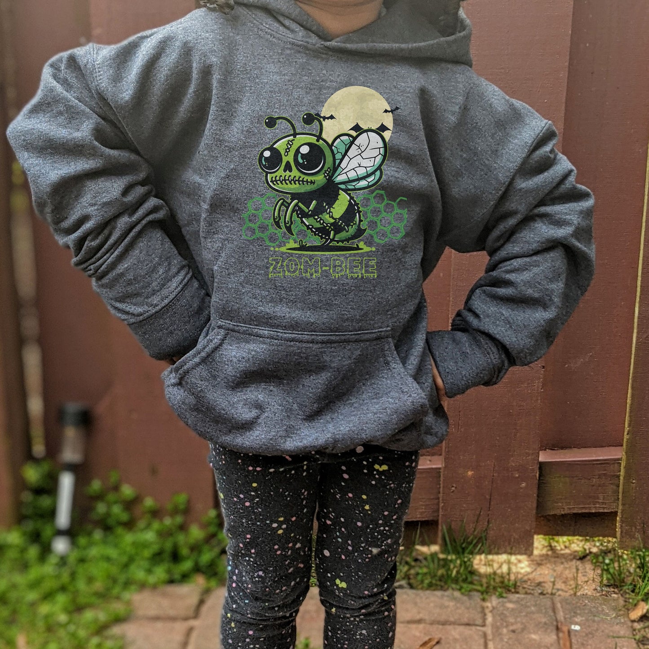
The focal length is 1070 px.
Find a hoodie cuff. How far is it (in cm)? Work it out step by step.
Position in the image: (175, 323)
Edge pixels: (146, 350), (206, 293)
Size in pixels = √((206 - 146)² + (350 - 293)²) = 83 px
Actual size ≈ 9.0 cm
Distance = focal length · actual size / size in pixels = 1070 · 9.0 / 83 = 116.0 cm
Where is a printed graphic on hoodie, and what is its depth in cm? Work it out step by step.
Position in the image: (328, 189)
Edge pixels: (302, 274), (359, 86)
Size in pixels = √((359 - 302)² + (274 - 86)²) = 196 px
Actual size ≈ 20.6 cm
Distance = focal length · actual size / size in pixels = 1070 · 20.6 / 196 = 112.5 cm
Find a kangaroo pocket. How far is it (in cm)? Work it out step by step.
Position in the image: (293, 388)
Edge pixels: (165, 386), (424, 394)
Size in pixels = √((424 - 165)² + (394 - 386)²) = 259 px
Actual size ≈ 27.2 cm
Distance = focal length · actual size / size in pixels = 1070 · 27.2 / 259 = 112.4 cm
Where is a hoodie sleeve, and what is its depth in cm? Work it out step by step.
Position in the image: (106, 205)
Edge pixels: (43, 70), (178, 353)
Size in pixels = √((178 - 43)² + (353 - 70)²) = 314 px
Actual size ≈ 33.1 cm
Distance = focal length · actual size / size in pixels = 1070 · 33.1 / 314 = 112.8 cm
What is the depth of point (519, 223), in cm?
117.8
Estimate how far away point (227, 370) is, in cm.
112.2
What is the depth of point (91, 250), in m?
1.124
